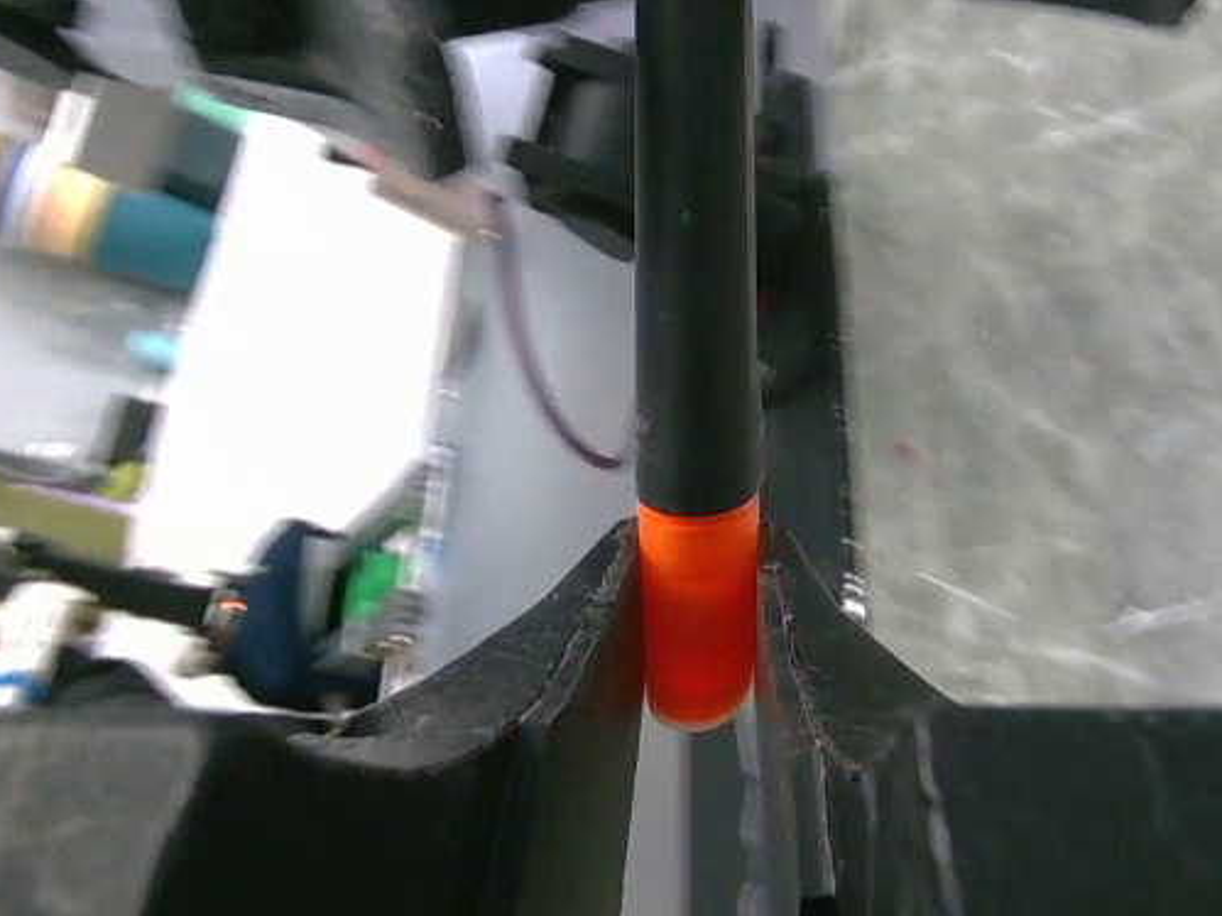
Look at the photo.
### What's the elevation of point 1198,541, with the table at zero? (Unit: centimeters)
Its height is 0.0 cm.

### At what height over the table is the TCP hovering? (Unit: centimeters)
I'd estimate 19.6 cm.

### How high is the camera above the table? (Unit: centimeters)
The camera is at 27.9 cm.

